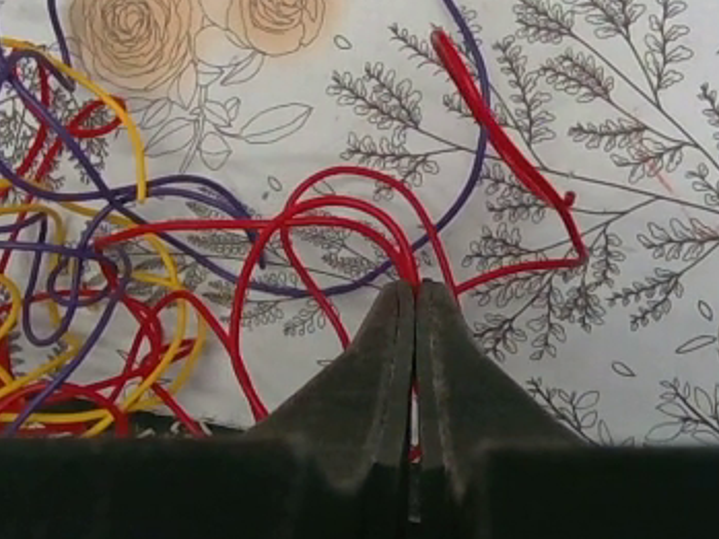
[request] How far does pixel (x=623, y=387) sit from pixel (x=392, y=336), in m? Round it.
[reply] 0.10 meters.
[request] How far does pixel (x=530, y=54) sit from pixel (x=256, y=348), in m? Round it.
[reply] 0.10 meters.
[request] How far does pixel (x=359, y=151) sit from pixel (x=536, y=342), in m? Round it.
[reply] 0.06 meters.
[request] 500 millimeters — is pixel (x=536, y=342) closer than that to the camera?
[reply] Yes.
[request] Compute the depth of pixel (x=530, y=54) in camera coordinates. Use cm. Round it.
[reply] 19 centimeters.
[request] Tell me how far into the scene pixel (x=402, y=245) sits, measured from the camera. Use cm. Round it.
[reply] 20 centimeters.
